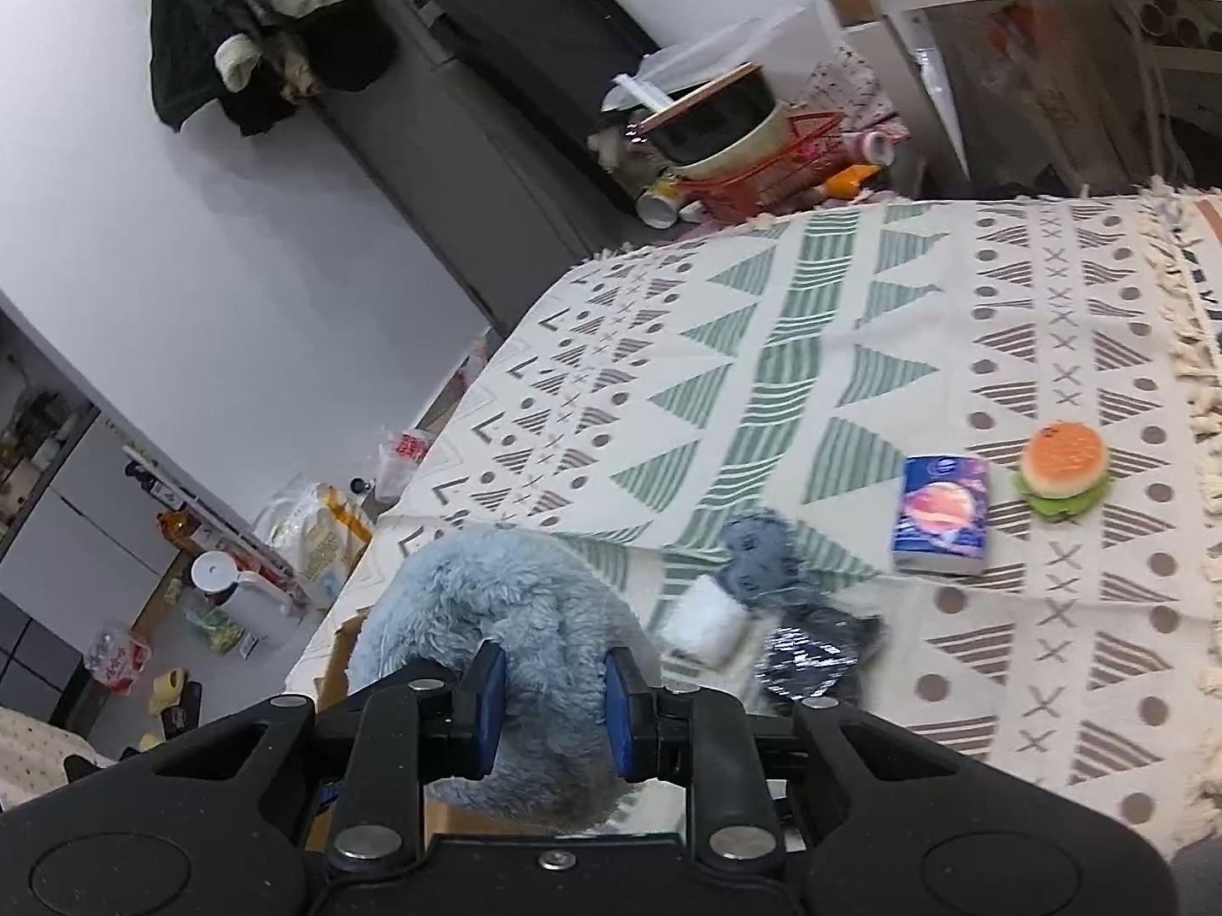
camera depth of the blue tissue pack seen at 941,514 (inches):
11.3
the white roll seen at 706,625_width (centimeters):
4.3
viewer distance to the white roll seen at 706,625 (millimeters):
335
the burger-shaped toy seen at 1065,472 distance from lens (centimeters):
25.2
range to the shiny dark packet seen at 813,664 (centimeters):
28.6
